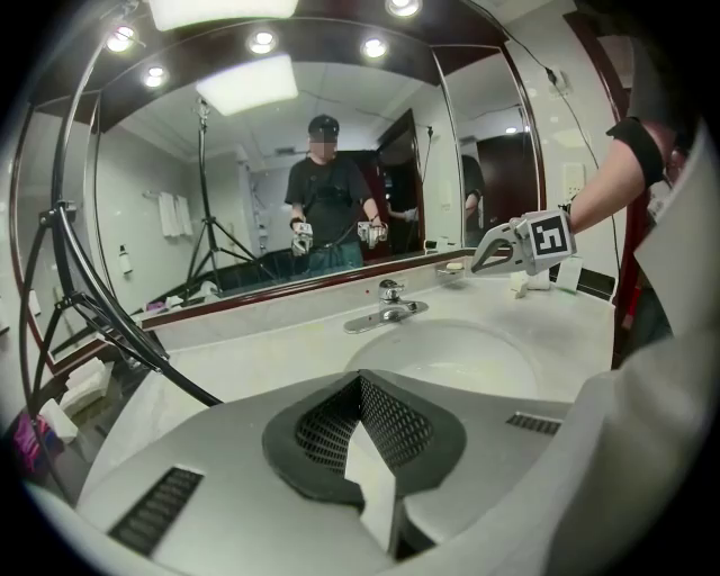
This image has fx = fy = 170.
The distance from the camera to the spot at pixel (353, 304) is 545 mm.
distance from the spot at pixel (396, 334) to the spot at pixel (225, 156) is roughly 2193 mm
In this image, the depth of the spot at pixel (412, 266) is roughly 575 mm.
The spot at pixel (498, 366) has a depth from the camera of 330 mm.
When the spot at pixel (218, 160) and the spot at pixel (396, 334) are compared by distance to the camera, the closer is the spot at pixel (396, 334).
